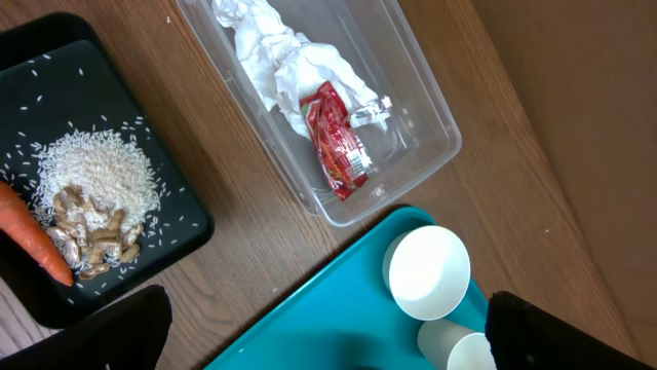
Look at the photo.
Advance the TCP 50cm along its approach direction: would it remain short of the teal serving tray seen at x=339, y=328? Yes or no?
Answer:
no
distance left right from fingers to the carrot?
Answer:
30.6cm left
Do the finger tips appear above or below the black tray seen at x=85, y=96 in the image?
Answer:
below
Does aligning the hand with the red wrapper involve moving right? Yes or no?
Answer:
yes
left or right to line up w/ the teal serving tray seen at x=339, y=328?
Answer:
right
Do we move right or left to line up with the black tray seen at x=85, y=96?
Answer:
left
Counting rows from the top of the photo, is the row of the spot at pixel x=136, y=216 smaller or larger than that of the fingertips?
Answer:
smaller
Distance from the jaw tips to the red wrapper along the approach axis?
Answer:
31.3cm
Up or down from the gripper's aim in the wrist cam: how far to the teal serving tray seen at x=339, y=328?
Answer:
29.0cm down
